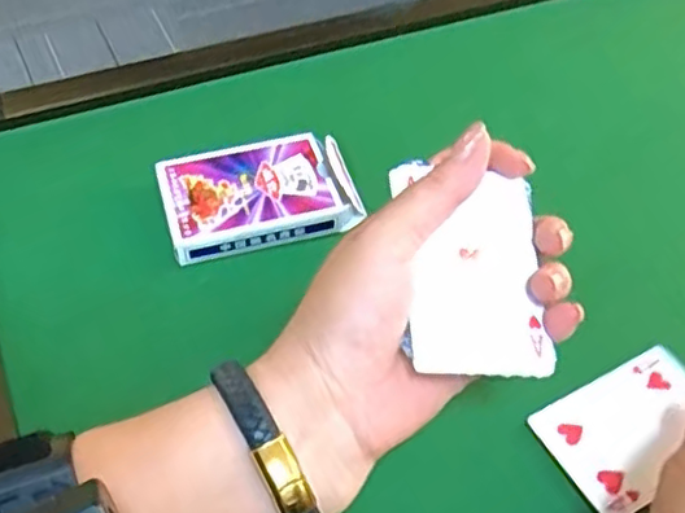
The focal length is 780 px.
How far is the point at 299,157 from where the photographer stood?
429mm

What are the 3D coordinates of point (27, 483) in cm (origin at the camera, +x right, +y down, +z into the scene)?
(-10.6, 7.6, 25.8)

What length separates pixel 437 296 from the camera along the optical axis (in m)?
0.307

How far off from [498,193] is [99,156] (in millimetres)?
239

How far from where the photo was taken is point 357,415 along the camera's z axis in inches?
11.47

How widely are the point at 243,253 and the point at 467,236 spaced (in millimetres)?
133

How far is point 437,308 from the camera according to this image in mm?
304

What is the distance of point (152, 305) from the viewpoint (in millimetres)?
400

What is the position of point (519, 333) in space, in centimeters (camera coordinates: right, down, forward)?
(7.0, 3.0, 31.0)

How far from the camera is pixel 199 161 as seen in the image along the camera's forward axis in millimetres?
424

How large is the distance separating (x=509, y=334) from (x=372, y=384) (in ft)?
0.195

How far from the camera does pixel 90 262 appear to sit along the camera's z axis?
0.408m

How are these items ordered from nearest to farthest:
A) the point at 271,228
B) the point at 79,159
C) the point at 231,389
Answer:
the point at 231,389, the point at 271,228, the point at 79,159

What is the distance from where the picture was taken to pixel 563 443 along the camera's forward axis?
358 mm

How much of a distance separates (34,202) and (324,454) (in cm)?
23.6

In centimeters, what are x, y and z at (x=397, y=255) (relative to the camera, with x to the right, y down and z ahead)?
(2.0, 0.0, 29.0)

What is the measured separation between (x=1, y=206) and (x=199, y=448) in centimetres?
22.2

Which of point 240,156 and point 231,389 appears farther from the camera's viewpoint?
point 240,156

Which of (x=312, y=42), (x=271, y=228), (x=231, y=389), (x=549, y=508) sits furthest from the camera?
(x=312, y=42)

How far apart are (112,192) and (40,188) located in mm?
40

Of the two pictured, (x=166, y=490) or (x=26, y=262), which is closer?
(x=166, y=490)

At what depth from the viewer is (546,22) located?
548 millimetres

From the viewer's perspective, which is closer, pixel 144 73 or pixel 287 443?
pixel 287 443
